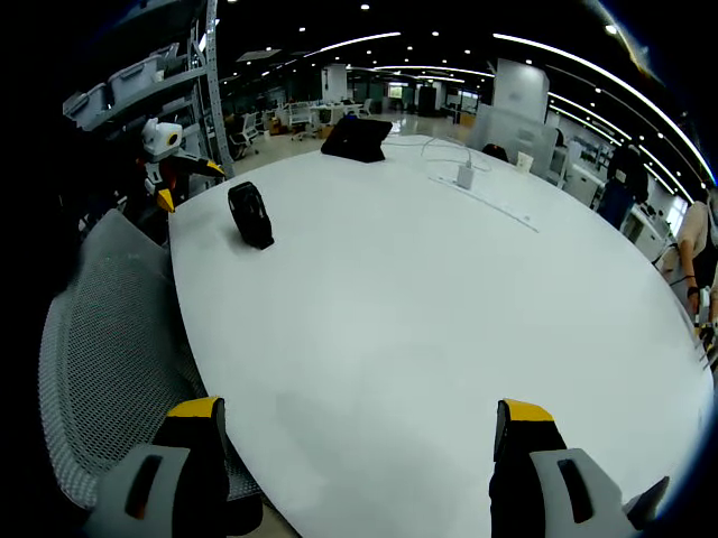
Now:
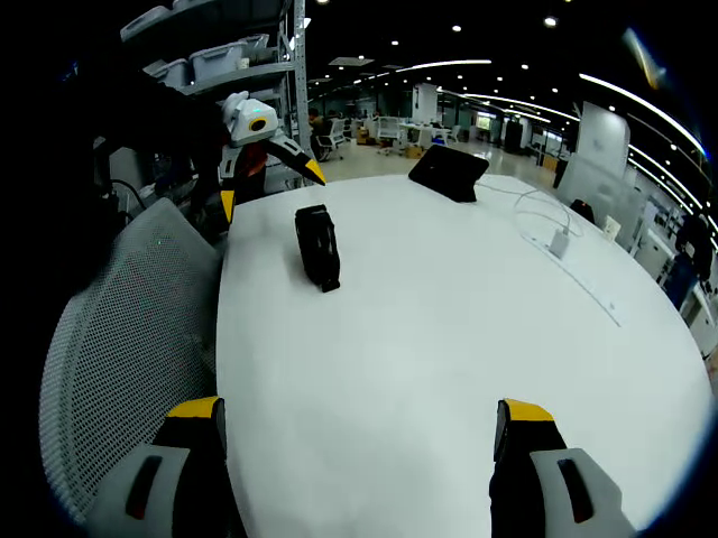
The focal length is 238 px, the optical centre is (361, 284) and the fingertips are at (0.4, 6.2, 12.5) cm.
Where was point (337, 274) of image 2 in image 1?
[270, 232]
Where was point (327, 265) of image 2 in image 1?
[260, 227]
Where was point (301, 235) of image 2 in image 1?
[234, 209]
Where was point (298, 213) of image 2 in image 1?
[230, 191]
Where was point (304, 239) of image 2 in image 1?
[238, 210]
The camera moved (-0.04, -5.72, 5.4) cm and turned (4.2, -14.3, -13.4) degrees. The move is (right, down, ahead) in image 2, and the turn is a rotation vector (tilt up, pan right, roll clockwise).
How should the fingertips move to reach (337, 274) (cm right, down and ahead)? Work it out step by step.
Match in image 1: (270, 232)
Lens distortion: too large to triangulate
Depth ≈ 30.4 cm
Right of the camera = (x - centre x) · depth / focal length = (337 - 361) · 30.4 / 238 = -3.1 cm
Down from the camera = (y - centre y) · depth / focal length = (274 - 284) · 30.4 / 238 = -1.3 cm
Offset = (right, down, depth) - fingertips = (-3.1, -1.3, 30.4) - (0.4, 6.2, 12.5) = (-3.5, -7.5, 17.9) cm
Would the fingertips close on that exact spot? no
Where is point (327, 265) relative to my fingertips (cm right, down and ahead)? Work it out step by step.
Match in image 1: (260, 227)
Lens distortion: too large to triangulate
Depth ≈ 29.9 cm
Right of the camera ≈ -4.4 cm
Down from the camera ≈ -2.5 cm
Offset = (right, down, depth) - fingertips = (-4.4, -2.5, 29.9) - (0.4, 6.2, 12.5) = (-4.8, -8.7, 17.4) cm
Would the fingertips close on that exact spot? no
